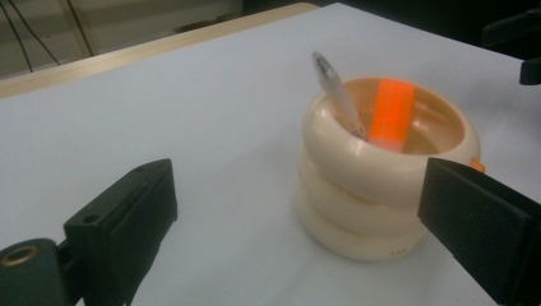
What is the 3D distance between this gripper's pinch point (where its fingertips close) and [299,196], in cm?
9.5

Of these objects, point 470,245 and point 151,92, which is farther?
point 151,92

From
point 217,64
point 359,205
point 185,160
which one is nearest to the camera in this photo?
point 359,205

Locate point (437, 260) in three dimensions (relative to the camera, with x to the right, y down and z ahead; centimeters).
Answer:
(12.1, 7.9, 20.1)

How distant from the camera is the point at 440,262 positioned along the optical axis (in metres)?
0.200

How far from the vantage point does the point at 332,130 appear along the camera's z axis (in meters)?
0.150

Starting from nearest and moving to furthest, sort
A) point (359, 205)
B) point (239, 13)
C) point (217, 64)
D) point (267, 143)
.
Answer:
1. point (359, 205)
2. point (267, 143)
3. point (217, 64)
4. point (239, 13)

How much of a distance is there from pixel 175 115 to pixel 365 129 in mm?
208

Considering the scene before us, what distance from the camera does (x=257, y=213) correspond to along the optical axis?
0.224 meters

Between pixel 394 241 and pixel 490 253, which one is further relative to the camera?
pixel 394 241

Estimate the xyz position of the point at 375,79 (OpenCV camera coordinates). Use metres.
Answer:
(0.072, -0.051, 0.191)

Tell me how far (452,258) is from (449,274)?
0.014m

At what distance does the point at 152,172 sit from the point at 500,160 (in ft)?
1.091

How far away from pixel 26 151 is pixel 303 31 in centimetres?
43.4

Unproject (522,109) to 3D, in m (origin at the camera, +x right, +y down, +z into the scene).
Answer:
(0.318, -0.056, 0.348)

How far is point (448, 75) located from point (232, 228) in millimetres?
386

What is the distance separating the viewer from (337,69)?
40.1 cm

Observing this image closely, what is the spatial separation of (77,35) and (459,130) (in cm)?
154.2

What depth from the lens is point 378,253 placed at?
0.588ft

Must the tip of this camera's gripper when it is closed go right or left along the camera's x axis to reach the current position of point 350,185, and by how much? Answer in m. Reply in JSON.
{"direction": "right", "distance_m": 0.033}

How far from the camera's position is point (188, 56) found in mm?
409

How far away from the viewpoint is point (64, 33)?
119.6 centimetres

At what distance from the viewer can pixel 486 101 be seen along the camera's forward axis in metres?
0.358

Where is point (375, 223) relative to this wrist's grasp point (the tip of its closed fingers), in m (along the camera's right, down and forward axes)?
(0.050, 0.033, 0.045)

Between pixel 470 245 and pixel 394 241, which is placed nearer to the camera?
pixel 470 245

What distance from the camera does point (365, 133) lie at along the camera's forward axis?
0.194 m

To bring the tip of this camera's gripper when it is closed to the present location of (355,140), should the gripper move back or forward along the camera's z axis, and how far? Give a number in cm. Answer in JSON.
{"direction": "forward", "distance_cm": 3.0}
